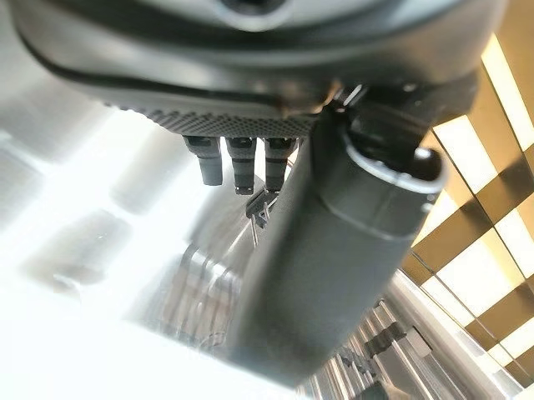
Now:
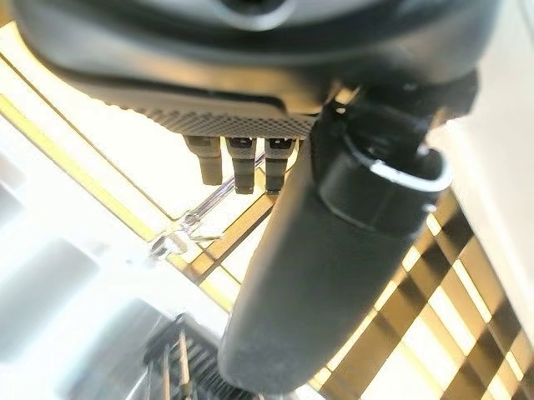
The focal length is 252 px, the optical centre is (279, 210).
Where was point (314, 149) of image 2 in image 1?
on the gripper
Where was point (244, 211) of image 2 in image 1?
hidden
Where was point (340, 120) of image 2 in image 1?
on the gripper
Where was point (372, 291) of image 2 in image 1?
on the gripper
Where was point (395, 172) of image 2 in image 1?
on the gripper
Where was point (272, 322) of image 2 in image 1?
moved
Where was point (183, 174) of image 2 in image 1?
hidden
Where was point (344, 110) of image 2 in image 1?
on the gripper
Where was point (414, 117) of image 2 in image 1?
on the gripper
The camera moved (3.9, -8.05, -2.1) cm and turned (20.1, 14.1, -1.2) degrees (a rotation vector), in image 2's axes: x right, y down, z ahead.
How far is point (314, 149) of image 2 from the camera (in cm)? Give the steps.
In image 1: it moves with the camera, so can't triangulate
Estimated depth ≈ 5.8 cm
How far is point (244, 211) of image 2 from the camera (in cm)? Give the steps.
In image 1: hidden, so can't triangulate
Estimated depth ≈ 68.2 cm
